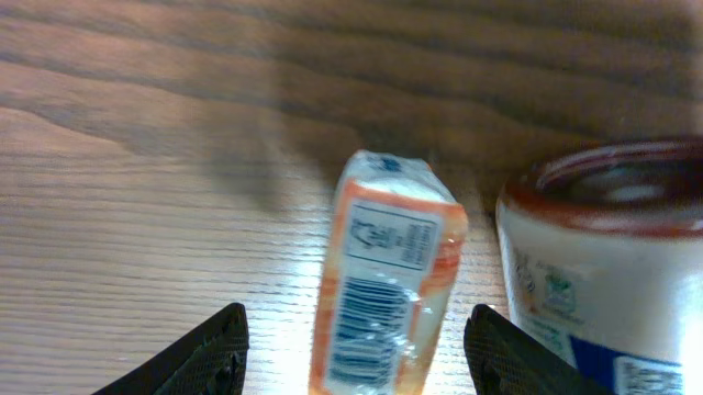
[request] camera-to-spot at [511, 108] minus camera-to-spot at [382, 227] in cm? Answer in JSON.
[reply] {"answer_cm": 4.2}
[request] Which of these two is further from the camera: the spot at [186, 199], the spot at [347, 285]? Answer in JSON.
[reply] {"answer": "spot at [186, 199]"}
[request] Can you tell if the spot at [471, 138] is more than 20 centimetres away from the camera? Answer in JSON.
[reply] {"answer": false}
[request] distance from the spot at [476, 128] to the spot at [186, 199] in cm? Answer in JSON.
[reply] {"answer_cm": 9.9}
